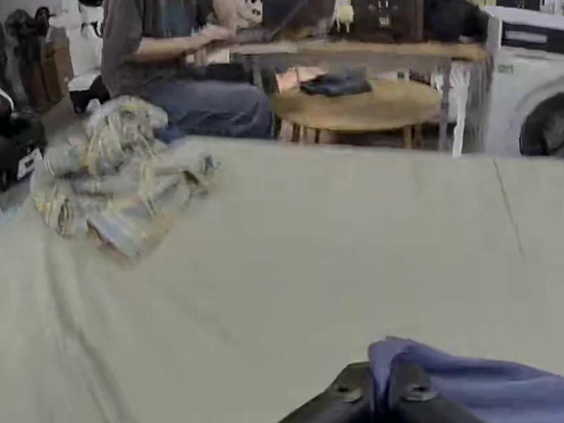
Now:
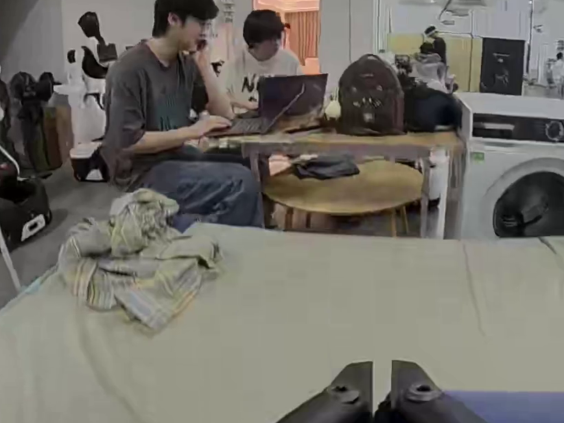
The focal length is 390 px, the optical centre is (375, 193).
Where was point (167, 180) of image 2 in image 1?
[166, 100]
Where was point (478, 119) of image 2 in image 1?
[508, 28]
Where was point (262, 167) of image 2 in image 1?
[268, 83]
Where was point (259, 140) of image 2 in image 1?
[263, 50]
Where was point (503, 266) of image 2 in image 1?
[541, 187]
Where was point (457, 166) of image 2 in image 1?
[480, 83]
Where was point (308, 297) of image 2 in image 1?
[316, 215]
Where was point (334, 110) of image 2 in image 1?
[346, 15]
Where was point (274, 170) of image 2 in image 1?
[282, 88]
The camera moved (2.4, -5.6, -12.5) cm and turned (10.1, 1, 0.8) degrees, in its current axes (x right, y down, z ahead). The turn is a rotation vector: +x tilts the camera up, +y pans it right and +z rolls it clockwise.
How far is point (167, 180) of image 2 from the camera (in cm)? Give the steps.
Match in image 1: (166, 100)
Lens distortion: too large to triangulate
Estimated depth ≈ 132.4 cm
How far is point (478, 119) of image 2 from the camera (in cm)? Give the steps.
Match in image 1: (508, 28)
Lens distortion: too large to triangulate
Estimated depth ≈ 125.7 cm
